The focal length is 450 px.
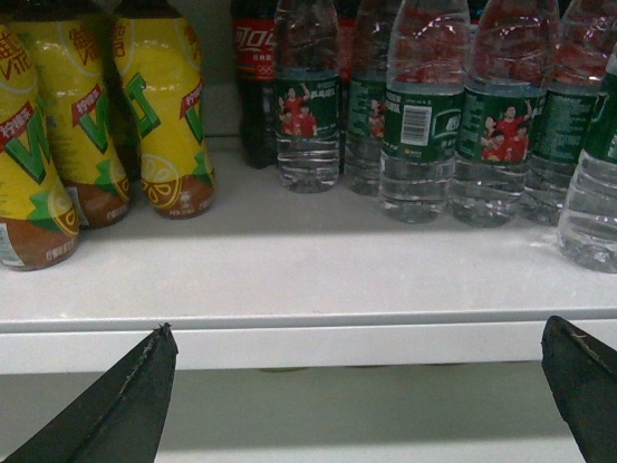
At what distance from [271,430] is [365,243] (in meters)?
0.28

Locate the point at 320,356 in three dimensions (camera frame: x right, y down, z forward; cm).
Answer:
(0.8, 8.4, 29.7)

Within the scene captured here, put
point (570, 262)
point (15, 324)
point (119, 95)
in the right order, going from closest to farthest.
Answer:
1. point (15, 324)
2. point (570, 262)
3. point (119, 95)

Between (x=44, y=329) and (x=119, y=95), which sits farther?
(x=119, y=95)

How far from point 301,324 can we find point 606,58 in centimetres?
29.3

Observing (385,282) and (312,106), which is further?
(312,106)

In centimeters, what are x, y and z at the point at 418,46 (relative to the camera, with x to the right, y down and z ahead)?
(8.3, -13.9, 34.0)

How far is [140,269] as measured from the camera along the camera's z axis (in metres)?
0.35

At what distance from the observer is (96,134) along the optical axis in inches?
14.44

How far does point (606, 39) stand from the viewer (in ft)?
1.06

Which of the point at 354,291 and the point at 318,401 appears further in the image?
the point at 318,401

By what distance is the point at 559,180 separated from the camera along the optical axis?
37.8 centimetres

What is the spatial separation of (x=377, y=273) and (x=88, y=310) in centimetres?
20.6

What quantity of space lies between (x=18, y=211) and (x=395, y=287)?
272 mm

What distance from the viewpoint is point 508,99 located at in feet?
1.12

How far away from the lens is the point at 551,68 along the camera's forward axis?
0.34 m

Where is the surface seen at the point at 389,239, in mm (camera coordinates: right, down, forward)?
(70, 7, 385)

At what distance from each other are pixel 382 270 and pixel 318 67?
196mm

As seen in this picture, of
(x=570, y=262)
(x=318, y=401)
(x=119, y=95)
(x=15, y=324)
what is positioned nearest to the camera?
(x=15, y=324)

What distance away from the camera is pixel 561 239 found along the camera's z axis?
0.36 meters

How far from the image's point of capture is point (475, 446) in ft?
1.61

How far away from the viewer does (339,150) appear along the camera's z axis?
0.47m

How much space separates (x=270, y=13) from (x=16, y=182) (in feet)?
0.88
